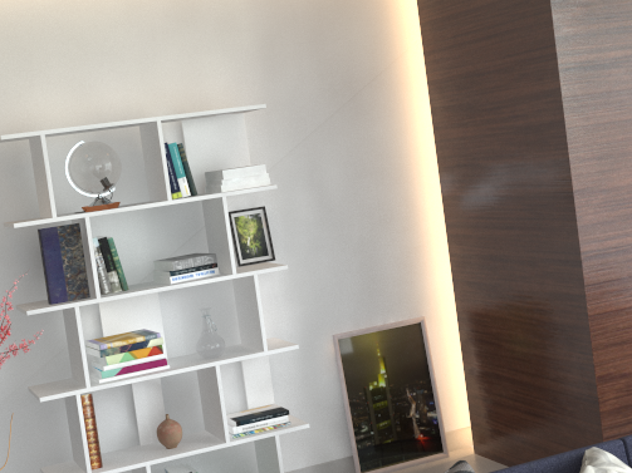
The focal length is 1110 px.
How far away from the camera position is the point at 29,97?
4734mm

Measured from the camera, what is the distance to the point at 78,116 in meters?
4.82

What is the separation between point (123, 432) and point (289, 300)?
977 millimetres

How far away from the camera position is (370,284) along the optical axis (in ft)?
17.7

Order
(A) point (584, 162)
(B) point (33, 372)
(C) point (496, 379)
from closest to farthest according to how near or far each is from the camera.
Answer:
1. (A) point (584, 162)
2. (B) point (33, 372)
3. (C) point (496, 379)

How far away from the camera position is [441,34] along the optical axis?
17.0 feet

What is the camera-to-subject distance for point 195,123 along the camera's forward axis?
16.4 ft

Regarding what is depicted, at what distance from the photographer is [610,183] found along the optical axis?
4.53 metres

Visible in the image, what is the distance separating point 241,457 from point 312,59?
1.90 m

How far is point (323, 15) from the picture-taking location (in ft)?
17.3

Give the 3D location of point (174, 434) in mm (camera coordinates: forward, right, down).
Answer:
(4788, -613, 856)

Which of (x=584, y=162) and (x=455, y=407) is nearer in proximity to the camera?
(x=584, y=162)

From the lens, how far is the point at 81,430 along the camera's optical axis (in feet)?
14.9

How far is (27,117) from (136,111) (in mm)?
485

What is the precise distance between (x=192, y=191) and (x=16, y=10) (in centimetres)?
108

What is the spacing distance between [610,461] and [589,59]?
185cm

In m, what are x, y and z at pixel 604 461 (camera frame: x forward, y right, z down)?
(3.19, 0.82, 0.64)

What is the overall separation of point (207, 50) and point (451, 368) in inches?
78.4

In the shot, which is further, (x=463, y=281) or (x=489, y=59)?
(x=463, y=281)

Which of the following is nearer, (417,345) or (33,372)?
(33,372)

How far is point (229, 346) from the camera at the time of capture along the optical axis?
510 centimetres

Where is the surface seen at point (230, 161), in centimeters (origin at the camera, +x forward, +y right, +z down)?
(508, -39, -35)

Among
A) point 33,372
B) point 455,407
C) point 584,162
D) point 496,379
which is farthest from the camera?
point 455,407
